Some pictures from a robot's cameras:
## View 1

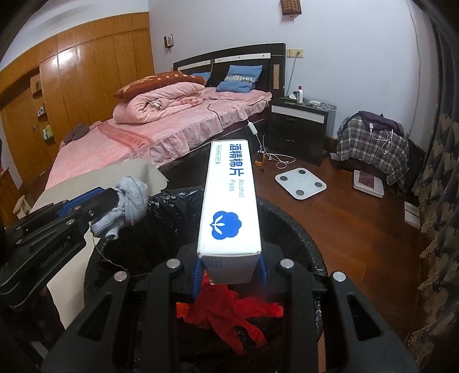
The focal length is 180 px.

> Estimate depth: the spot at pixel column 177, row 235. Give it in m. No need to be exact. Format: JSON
{"answer_m": 0.32}
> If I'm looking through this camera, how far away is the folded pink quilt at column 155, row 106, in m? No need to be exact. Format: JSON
{"answer_m": 1.10}
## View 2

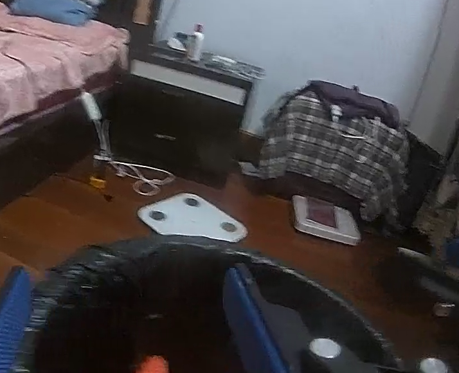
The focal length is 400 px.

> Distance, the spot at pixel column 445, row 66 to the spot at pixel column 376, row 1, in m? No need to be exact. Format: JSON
{"answer_m": 0.43}
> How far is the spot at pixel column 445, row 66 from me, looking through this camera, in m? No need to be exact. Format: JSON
{"answer_m": 1.56}
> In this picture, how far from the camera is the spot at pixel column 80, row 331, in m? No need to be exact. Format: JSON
{"answer_m": 0.28}
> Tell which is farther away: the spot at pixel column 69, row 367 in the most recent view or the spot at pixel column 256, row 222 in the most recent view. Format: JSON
{"answer": "spot at pixel column 256, row 222 in the most recent view"}
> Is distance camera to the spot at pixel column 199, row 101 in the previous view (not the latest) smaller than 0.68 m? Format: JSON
{"answer": false}
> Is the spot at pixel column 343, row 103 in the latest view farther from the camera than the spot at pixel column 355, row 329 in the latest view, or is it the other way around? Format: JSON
{"answer": "spot at pixel column 343, row 103 in the latest view"}
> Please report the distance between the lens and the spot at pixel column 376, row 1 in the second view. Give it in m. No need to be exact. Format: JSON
{"answer_m": 1.56}
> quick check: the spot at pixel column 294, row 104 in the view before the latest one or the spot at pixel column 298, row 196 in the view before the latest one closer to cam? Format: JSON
{"answer": "spot at pixel column 298, row 196 in the view before the latest one"}
